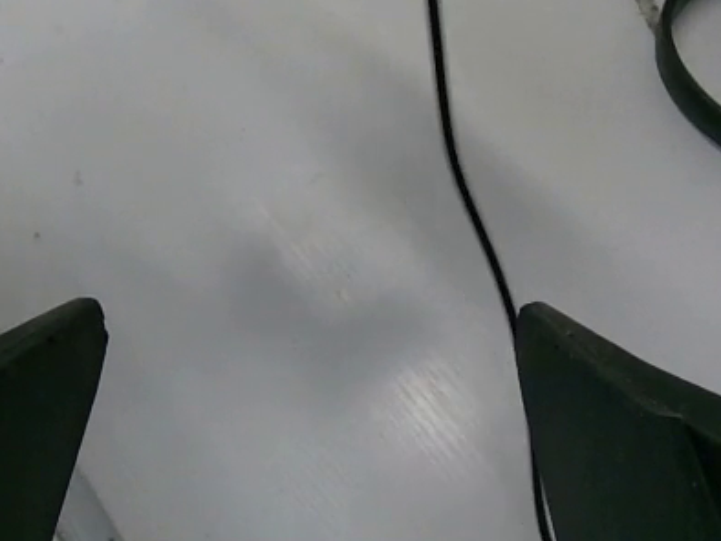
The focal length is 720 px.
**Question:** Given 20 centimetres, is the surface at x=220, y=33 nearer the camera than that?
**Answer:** No

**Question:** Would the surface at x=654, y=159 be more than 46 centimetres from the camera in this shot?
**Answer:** No

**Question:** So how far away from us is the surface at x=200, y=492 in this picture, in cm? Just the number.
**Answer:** 33.8

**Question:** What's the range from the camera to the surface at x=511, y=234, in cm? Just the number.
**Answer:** 35.7

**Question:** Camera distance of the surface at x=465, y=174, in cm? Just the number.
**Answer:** 37.3

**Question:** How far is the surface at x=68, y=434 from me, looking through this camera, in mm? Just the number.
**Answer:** 130

